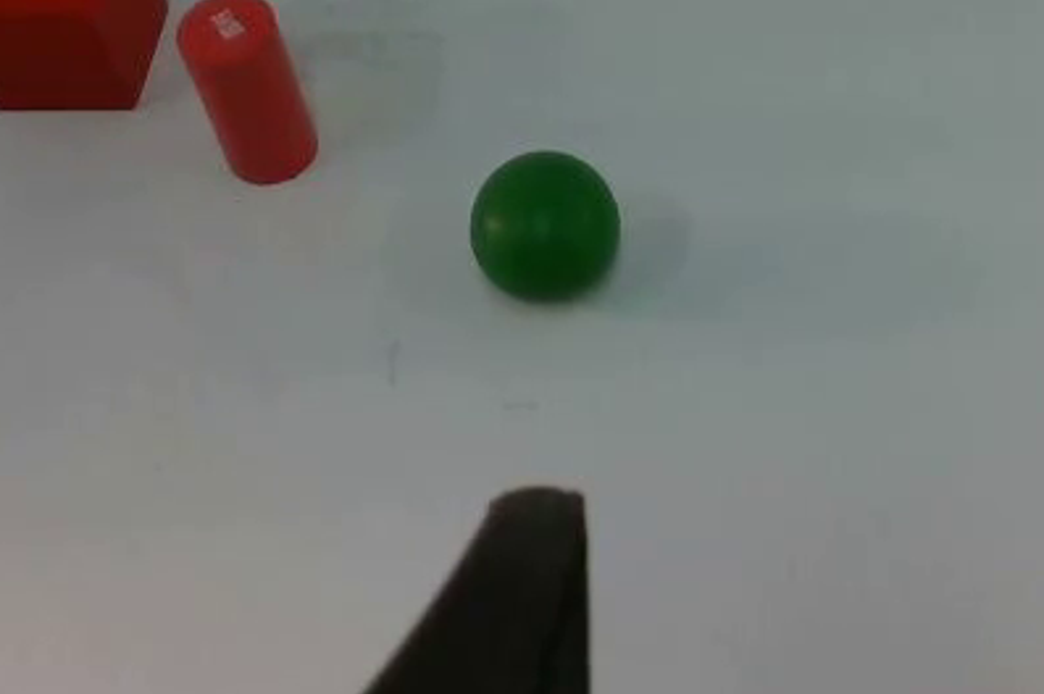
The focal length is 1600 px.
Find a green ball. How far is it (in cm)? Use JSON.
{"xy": [545, 227], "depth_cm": 44.8}
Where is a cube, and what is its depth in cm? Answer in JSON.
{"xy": [56, 3], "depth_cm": 49.2}
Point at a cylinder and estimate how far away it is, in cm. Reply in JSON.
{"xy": [251, 88], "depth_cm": 47.1}
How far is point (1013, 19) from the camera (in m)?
0.535
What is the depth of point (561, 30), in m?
0.542
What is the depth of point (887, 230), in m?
0.481
